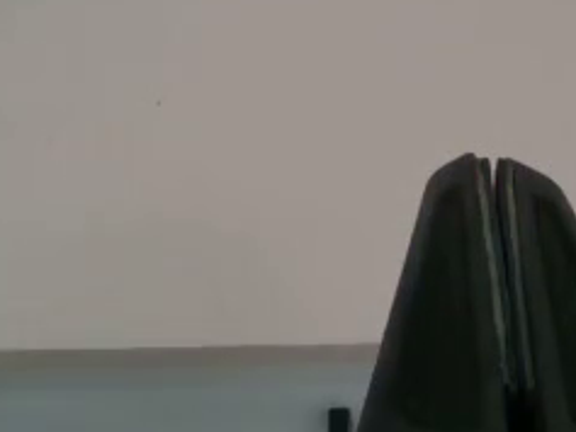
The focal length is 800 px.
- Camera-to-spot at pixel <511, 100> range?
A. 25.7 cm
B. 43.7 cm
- B. 43.7 cm
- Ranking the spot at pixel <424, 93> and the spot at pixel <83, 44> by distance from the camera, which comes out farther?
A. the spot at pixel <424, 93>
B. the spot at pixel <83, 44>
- B. the spot at pixel <83, 44>
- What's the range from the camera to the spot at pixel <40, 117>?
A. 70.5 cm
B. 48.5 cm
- B. 48.5 cm
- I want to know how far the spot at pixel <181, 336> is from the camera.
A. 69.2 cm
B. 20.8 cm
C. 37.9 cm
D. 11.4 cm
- C. 37.9 cm
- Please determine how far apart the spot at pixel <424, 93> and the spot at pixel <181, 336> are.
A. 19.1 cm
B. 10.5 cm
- A. 19.1 cm
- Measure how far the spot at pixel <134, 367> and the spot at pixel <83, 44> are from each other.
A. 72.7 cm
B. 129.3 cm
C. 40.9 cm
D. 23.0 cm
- D. 23.0 cm
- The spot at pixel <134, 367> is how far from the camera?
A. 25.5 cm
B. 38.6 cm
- B. 38.6 cm
